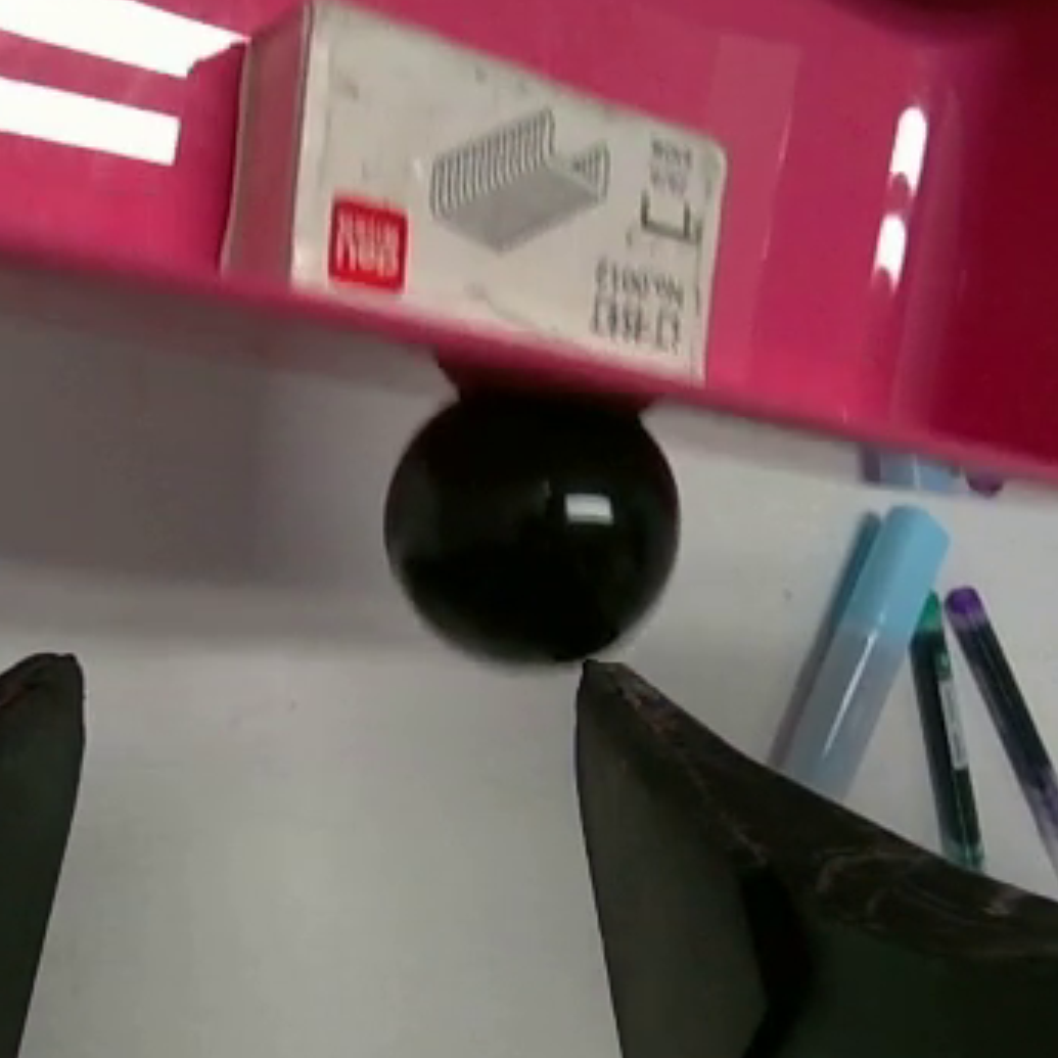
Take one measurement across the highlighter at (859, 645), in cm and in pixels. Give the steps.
Actual size ≈ 2.6 cm
Edges: (825, 631), (904, 665)
Apparent size = √((904 − 825)² + (665 − 631)²) = 86 px
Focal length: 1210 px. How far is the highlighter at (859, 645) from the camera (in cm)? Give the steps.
Distance = focal length × actual size / apparent size = 1210 × 2.6 / 86 = 36.6 cm
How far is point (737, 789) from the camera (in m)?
0.100
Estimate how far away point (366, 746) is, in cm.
28.1
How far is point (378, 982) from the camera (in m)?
0.284
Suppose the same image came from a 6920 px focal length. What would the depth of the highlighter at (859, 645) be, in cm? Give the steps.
Distance = focal length × actual size / apparent size = 6920 × 2.6 / 86 = 209.2 cm
